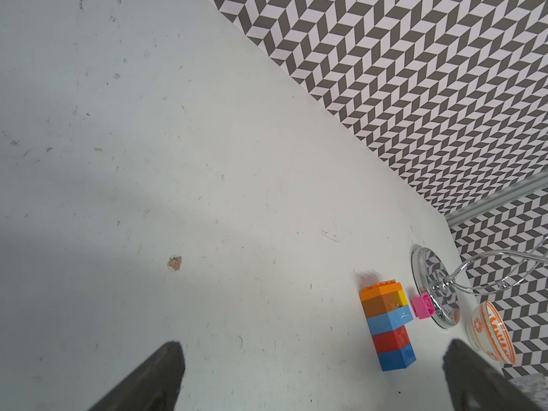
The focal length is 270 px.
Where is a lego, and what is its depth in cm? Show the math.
Pixel: (397, 359)
Endpoints: (380, 364), (414, 354)
Size in pixels = sqrt((414 - 380)^2 + (364 - 354)^2) = 35 px
True size ≈ 4.2 cm
Distance from the camera = focal length * true size / size in pixels = 270 * 4.2 / 35 = 32.4 cm
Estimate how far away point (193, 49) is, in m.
0.331
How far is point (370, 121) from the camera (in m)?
0.597
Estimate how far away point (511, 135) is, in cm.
65.5
